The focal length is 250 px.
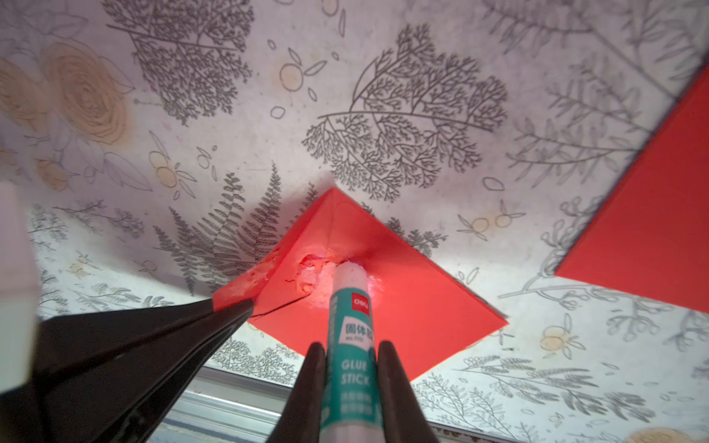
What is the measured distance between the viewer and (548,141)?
3.31 inches

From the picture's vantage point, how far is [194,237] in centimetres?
12.6

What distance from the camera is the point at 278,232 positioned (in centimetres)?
11.6

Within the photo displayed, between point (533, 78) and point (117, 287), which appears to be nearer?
point (533, 78)

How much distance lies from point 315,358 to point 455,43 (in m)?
0.097

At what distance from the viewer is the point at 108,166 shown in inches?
4.44

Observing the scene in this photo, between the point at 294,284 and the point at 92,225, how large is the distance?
11.1 centimetres

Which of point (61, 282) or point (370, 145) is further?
point (61, 282)

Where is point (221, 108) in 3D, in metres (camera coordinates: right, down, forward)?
(-0.049, -0.039, 0.094)

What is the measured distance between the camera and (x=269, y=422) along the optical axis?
0.195 meters

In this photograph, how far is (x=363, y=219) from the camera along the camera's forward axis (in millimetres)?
104

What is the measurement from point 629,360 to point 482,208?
0.395 ft

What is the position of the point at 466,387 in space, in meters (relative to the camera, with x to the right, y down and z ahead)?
(0.073, 0.099, 0.154)

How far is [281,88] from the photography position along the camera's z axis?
88 mm

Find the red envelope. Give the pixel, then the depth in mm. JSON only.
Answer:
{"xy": [406, 322], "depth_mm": 130}

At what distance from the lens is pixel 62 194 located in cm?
12.3

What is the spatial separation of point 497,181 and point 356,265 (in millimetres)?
64

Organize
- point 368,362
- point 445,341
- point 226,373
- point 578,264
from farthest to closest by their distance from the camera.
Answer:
point 226,373 > point 445,341 > point 578,264 > point 368,362
